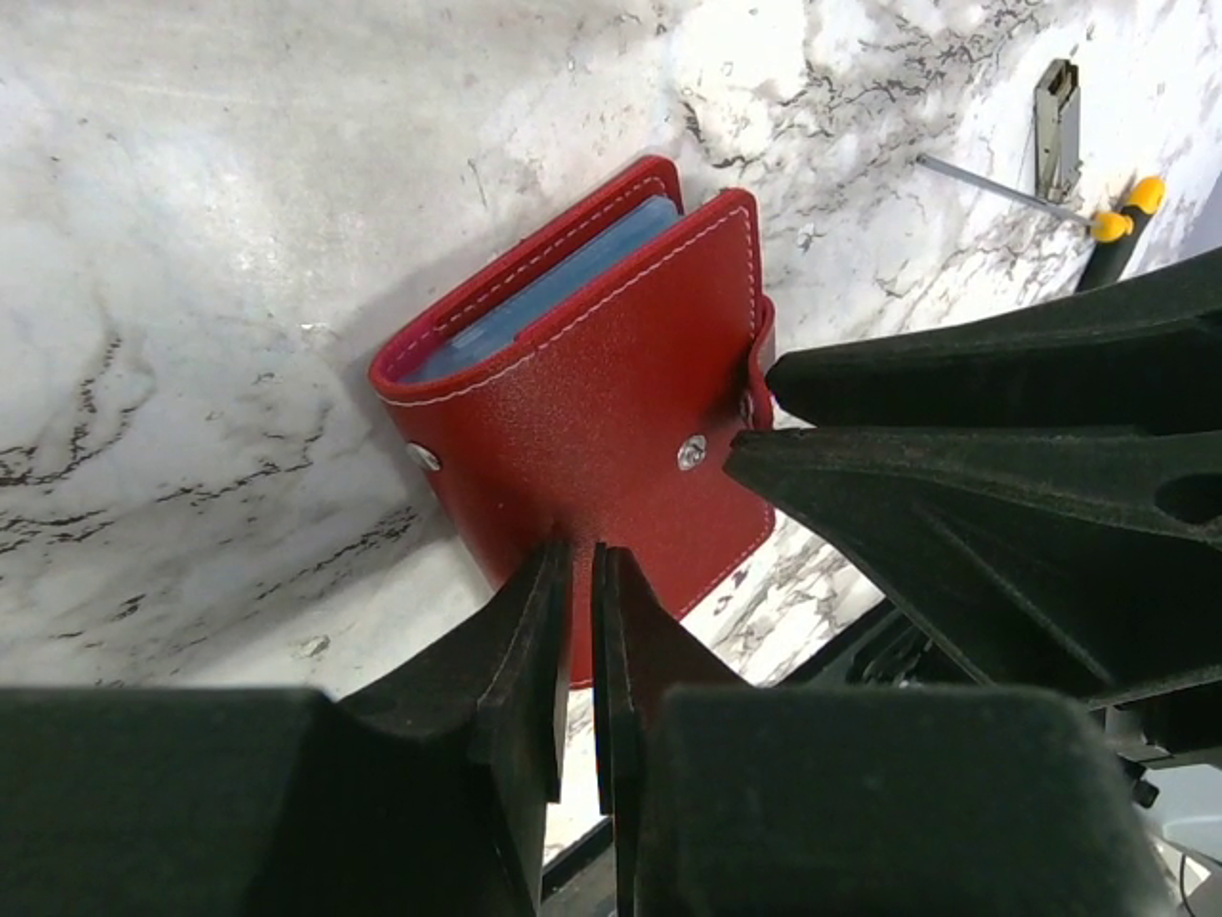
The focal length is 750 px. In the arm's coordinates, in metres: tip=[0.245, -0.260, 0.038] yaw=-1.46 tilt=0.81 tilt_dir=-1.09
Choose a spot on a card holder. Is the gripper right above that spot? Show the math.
Card holder: pixel (587, 434)
Where the gripper would land: (570, 553)
Error right in the picture ≈ 0.005 m
Error up in the picture ≈ 0.026 m
Picture right, in the arm's axes = (cos(yaw), sin(yaw)) = (cos(-1.46), sin(-1.46)) = (0.111, -0.994)
Picture up, in the arm's axes = (-sin(yaw), cos(yaw)) = (0.994, 0.111)
Move = error right · picture right + error up · picture up = 0.005 · (0.111, -0.994) + 0.026 · (0.994, 0.111) = (0.026, -0.002) m
Goal = tip + move = (0.245, -0.260) + (0.026, -0.002) = (0.271, -0.262) m
Length of the move = √(0.026² + (-0.002)²) = 0.026 m
Lined up (within 0.02 m)? 0.026 ≥ 0.02, so no
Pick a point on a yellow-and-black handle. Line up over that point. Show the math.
Yellow-and-black handle: pixel (1117, 230)
Where the gripper would land: (570, 553)
Error right in the picture ≈ 0.358 m
Error up in the picture ≈ -0.013 m (measured in the arm's xy plane; from this camera angle, the point appears above the landing spot)
Picture right, in the arm's axes = (cos(yaw), sin(yaw)) = (cos(-1.46), sin(-1.46)) = (0.111, -0.994)
Picture up, in the arm's axes = (-sin(yaw), cos(yaw)) = (0.994, 0.111)
Move = error right · picture right + error up · picture up = 0.358 · (0.111, -0.994) + (-0.013) · (0.994, 0.111) = (0.027, -0.357) m
Goal = tip + move = (0.245, -0.260) + (0.027, -0.357) = (0.272, -0.617) m
Length of the move = √(0.027² + (-0.357)²) = 0.358 m
Lined up before the move (within 0.02 m)? 0.358 ≥ 0.02, so no
